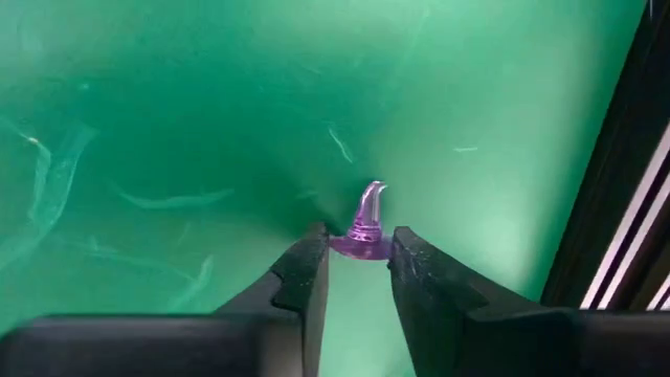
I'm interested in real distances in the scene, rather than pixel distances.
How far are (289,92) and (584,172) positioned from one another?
4.59 inches

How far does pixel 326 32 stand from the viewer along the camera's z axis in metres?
0.073

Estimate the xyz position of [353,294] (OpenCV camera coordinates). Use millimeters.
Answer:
(7, 37, 118)

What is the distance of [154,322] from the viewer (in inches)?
1.39

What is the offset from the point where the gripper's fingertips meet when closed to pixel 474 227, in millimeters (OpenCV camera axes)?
(40, -4, 14)

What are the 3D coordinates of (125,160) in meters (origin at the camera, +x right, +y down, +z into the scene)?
(-0.045, -0.006, 0.073)

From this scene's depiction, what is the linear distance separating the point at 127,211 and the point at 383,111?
66 mm

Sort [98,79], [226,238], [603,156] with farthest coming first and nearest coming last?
[603,156] → [226,238] → [98,79]

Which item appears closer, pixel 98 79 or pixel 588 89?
pixel 98 79

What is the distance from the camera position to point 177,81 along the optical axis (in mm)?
68

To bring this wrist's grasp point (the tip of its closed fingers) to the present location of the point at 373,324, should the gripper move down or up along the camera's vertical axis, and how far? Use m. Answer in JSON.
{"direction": "down", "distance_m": 0.034}

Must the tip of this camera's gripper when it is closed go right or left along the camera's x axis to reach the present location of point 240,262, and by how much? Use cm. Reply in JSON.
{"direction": "left", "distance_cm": 3.8}

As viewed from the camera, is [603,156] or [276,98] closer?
[276,98]

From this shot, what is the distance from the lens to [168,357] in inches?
1.38

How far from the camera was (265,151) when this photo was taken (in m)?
0.082

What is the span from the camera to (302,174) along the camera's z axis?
0.294 ft

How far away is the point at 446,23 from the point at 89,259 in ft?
0.342

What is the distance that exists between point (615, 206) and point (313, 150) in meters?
0.118

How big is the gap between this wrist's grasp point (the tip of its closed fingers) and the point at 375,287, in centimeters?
2.0

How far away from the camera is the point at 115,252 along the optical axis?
84 millimetres

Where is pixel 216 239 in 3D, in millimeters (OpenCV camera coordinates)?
(-31, 14, 91)

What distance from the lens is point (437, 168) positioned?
10.4 cm

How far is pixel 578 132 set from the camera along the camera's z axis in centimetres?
11.5

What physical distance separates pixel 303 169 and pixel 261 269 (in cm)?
3.5

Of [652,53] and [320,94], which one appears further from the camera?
[652,53]

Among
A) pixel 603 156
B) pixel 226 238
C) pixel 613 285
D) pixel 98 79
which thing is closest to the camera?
pixel 98 79
